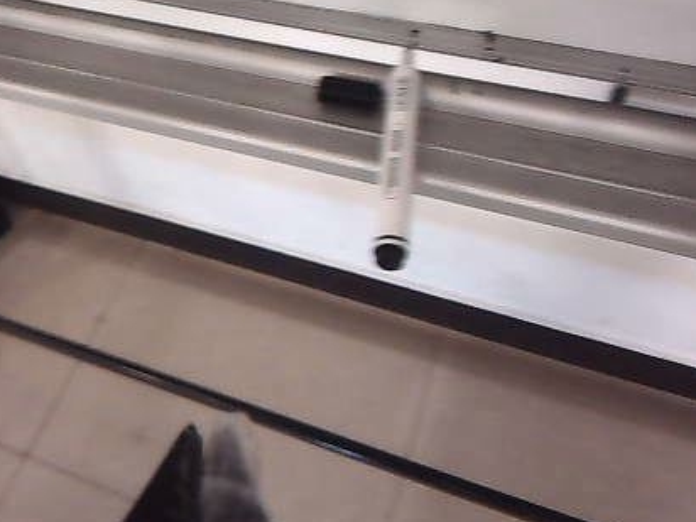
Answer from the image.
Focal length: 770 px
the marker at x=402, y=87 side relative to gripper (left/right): Right
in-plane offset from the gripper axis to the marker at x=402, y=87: 78 mm to the right, then 43 mm down
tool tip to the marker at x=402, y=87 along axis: 280 mm
